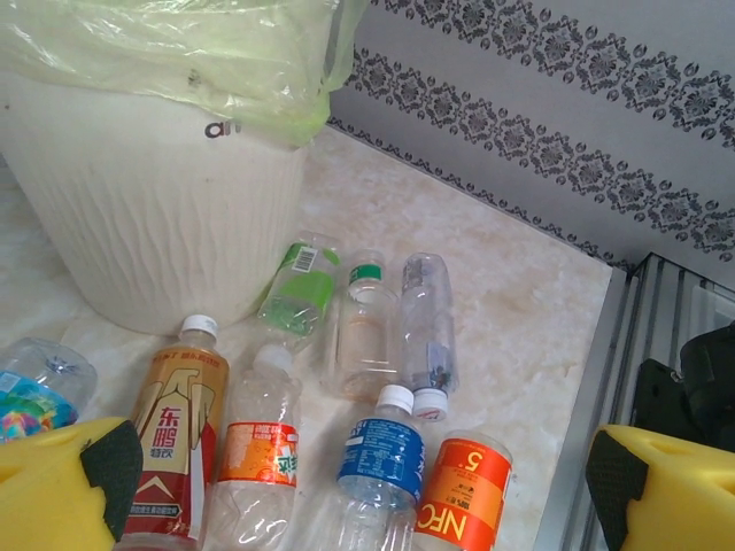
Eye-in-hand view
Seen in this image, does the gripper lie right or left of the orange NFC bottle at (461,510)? left
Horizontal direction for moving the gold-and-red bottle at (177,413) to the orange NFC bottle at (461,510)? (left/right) right
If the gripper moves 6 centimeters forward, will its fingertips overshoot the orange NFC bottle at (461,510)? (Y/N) N
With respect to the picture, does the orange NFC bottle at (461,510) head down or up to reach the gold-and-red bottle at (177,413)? up
